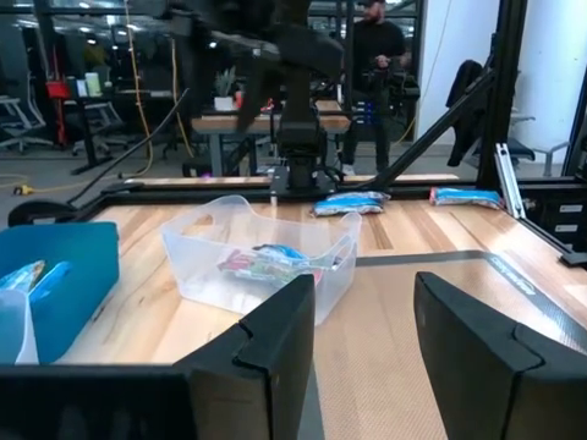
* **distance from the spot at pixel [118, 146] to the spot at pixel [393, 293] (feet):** 14.6
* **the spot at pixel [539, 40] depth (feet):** 9.9
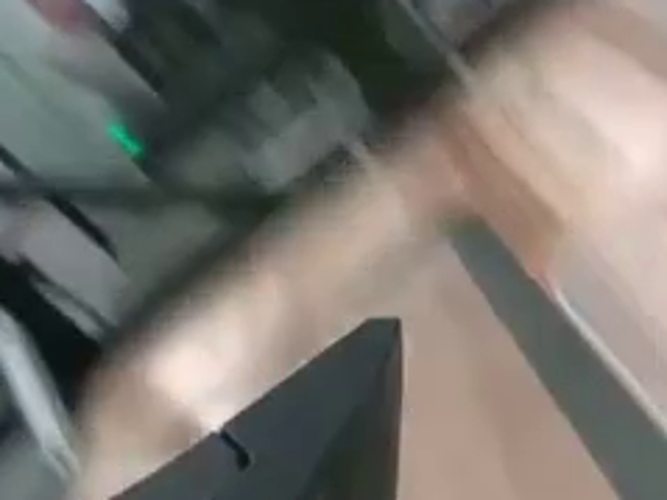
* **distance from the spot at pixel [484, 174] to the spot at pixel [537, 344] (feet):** 0.6
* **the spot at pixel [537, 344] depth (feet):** 1.4
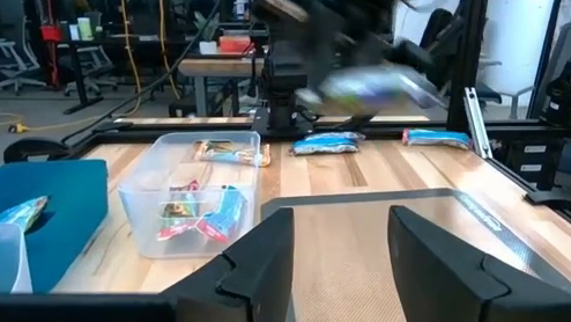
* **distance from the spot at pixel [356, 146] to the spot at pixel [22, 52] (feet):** 15.7
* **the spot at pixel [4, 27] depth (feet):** 13.7
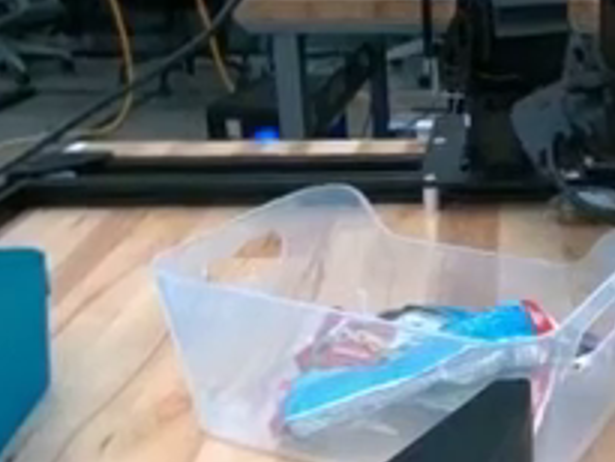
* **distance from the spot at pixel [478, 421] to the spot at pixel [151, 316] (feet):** 1.7
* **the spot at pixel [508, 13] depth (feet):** 2.2
